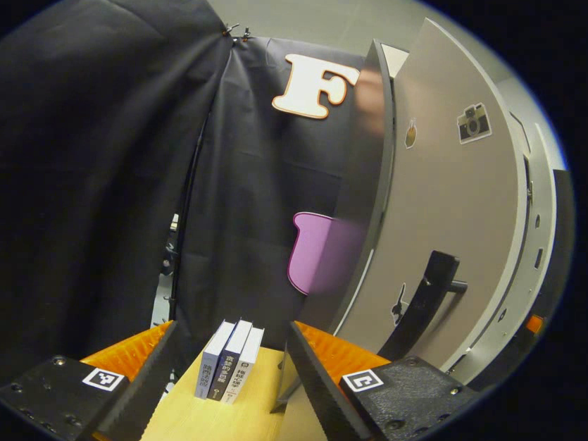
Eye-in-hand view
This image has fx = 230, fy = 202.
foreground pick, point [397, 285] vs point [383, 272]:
Point [397, 285]
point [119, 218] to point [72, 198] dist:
14.9 centimetres
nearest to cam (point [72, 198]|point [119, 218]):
Point [72, 198]
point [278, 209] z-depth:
67.3 centimetres
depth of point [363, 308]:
30.5 centimetres
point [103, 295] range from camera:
38.4 centimetres
